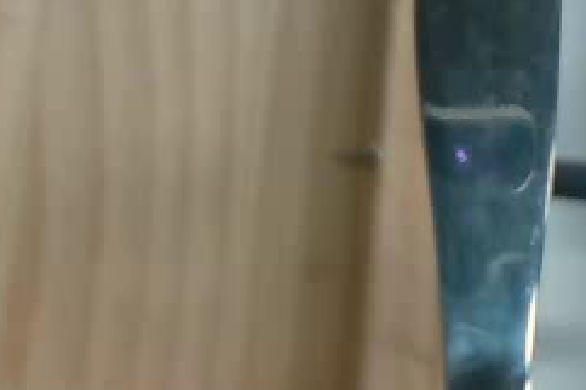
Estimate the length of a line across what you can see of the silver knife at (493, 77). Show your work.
Physical size ≈ 1.6 cm
Opposite edges: (420, 75), (555, 79)
Size in the image = √((555 − 420)² + (79 − 75)²) = 135 px
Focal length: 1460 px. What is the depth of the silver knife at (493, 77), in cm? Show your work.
Distance = focal length × physical size ÷ size in the image = 1460 × 1.6 ÷ 135 = 17.3 cm
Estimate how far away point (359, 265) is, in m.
0.402
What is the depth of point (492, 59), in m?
0.174
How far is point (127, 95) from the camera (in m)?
0.421
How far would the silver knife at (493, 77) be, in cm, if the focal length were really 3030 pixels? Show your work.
Distance = focal length × physical size ÷ size in the image = 3030 × 1.6 ÷ 135 = 35.9 cm
